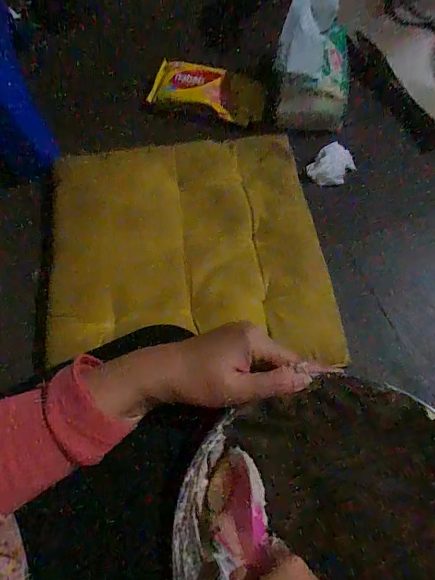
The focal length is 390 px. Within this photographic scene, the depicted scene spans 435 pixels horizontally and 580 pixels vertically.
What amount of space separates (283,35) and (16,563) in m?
0.647

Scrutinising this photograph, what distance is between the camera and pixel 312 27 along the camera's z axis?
0.578 metres

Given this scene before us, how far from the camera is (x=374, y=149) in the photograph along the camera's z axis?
1.958 ft

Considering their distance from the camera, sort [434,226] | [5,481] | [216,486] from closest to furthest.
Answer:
1. [5,481]
2. [216,486]
3. [434,226]

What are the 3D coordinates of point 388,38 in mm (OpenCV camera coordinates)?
(288, -423, 650)

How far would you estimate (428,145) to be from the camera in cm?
57.1

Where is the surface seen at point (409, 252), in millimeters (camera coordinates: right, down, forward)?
(269, -53, 553)

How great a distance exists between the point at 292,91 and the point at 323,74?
1.90 inches

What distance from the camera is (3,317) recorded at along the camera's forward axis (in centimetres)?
51.3

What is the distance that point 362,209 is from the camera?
1.891 ft

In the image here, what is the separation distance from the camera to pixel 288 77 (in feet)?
1.853

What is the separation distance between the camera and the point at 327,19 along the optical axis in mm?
604

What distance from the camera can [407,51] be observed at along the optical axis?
0.662 m

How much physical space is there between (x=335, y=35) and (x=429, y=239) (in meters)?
0.359

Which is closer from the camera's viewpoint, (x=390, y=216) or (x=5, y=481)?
(x=5, y=481)

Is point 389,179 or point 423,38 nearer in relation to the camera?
point 389,179

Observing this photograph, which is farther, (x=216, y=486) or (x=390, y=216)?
(x=390, y=216)

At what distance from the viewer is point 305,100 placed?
1.931 feet

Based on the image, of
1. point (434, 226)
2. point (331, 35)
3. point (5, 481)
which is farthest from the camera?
point (331, 35)

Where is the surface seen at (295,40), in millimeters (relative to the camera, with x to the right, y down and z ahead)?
(111, -354, 547)

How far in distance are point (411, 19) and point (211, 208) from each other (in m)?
0.463

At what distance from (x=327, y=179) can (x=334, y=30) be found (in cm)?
25.2

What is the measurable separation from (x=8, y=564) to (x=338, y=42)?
0.765 meters
